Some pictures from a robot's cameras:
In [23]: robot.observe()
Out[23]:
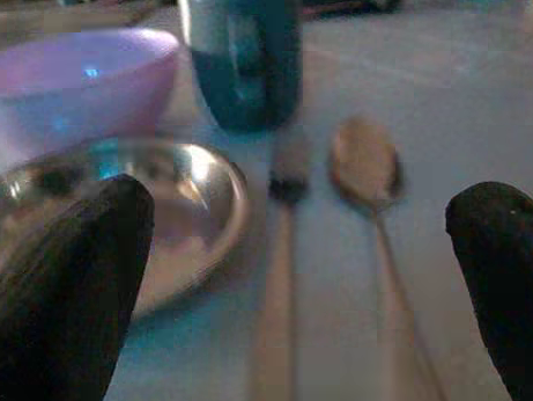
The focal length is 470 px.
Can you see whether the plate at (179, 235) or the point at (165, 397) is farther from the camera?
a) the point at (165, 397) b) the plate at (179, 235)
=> b) the plate at (179, 235)
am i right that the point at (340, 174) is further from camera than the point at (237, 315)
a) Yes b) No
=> a) Yes
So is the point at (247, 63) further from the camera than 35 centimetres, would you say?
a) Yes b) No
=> b) No
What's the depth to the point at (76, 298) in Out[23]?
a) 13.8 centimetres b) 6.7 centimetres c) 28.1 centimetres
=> b) 6.7 centimetres
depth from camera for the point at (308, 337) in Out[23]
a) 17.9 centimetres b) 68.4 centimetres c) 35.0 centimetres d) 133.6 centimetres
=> a) 17.9 centimetres
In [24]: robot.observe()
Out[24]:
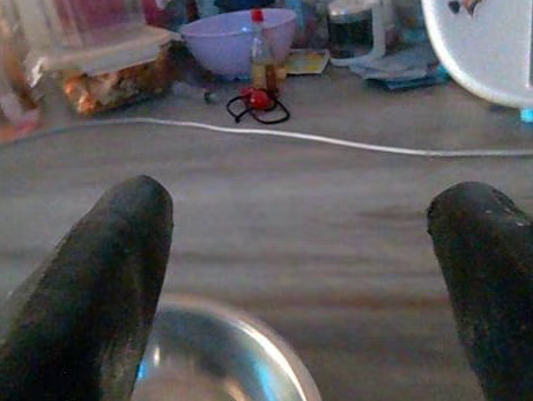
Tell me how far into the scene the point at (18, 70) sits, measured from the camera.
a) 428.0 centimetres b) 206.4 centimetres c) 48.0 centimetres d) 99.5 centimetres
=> c) 48.0 centimetres
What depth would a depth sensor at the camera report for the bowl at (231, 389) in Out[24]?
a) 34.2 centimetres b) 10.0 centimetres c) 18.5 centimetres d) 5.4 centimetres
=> c) 18.5 centimetres
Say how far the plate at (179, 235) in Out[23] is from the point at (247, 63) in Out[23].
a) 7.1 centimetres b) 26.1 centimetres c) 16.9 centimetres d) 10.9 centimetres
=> d) 10.9 centimetres
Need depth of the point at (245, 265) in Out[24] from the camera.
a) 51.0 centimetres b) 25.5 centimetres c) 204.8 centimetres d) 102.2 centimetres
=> b) 25.5 centimetres
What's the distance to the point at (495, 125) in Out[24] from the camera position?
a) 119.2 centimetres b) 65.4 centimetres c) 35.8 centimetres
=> c) 35.8 centimetres
